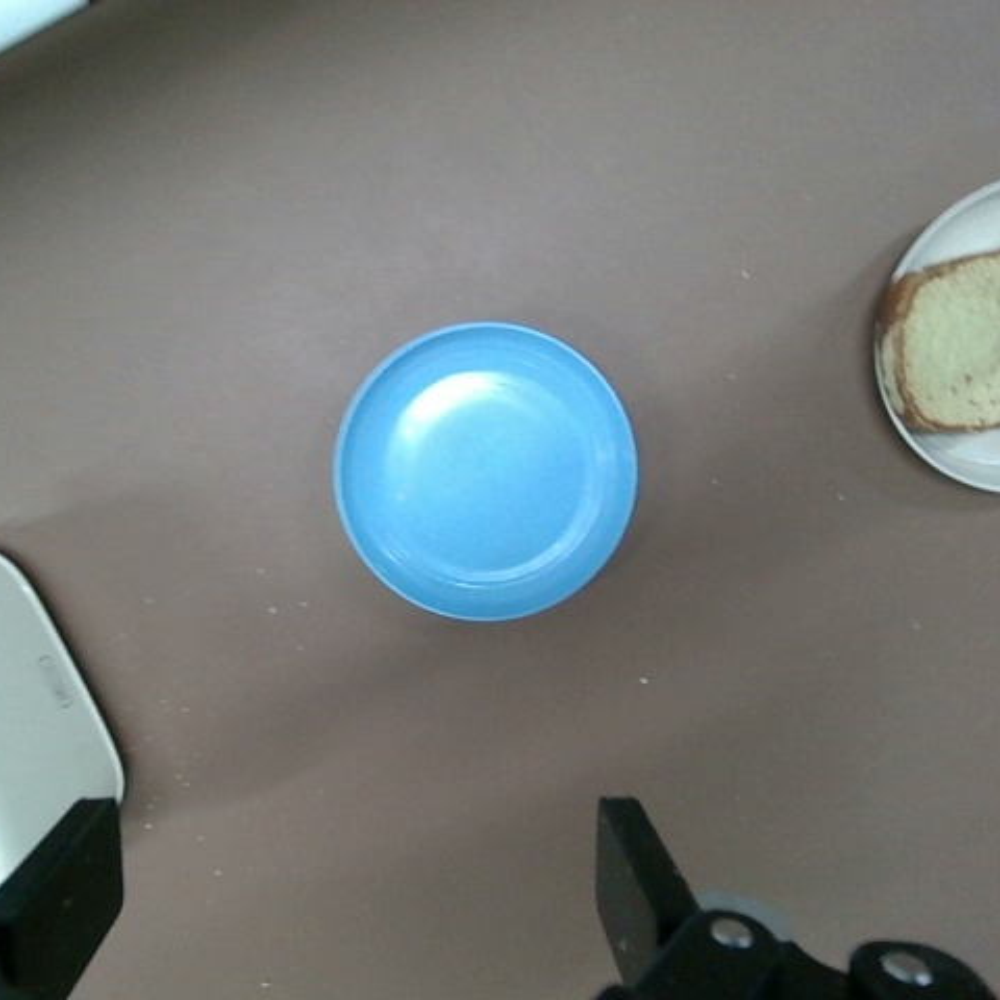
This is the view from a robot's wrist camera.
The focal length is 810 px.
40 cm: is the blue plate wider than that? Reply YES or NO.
NO
